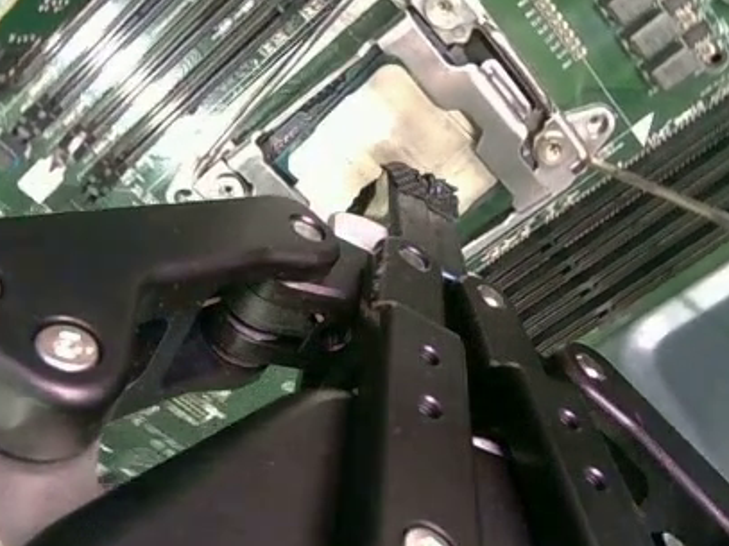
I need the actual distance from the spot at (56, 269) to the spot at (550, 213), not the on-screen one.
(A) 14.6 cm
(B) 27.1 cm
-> (A)
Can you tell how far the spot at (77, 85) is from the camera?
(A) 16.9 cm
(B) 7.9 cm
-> (A)
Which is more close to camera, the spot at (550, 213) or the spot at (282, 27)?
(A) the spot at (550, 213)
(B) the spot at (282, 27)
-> (B)
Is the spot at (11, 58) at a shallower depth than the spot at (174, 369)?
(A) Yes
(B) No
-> (B)
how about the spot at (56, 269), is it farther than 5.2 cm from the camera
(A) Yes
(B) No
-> (A)
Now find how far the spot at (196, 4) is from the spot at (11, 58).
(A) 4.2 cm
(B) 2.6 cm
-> (A)
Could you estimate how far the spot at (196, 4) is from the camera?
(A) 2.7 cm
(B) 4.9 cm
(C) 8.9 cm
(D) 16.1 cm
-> (D)
